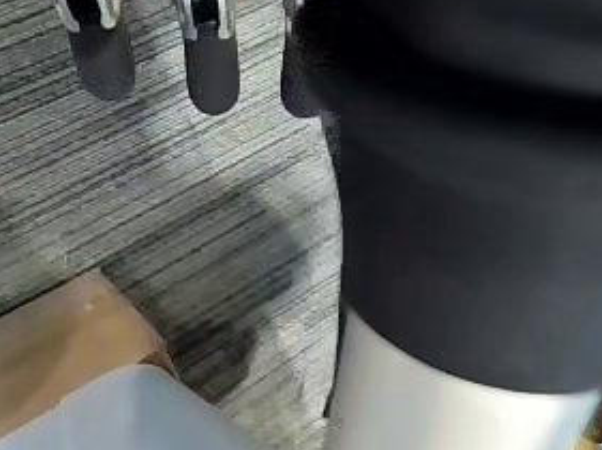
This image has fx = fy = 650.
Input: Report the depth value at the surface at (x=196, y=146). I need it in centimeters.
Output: 60.6 cm
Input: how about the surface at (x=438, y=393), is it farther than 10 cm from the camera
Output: no
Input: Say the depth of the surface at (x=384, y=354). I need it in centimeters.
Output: 7.8 cm
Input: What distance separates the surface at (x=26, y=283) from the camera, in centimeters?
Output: 55.6 cm
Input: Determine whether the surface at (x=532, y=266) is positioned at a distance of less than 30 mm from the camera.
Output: no
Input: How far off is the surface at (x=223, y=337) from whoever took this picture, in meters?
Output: 0.650 m
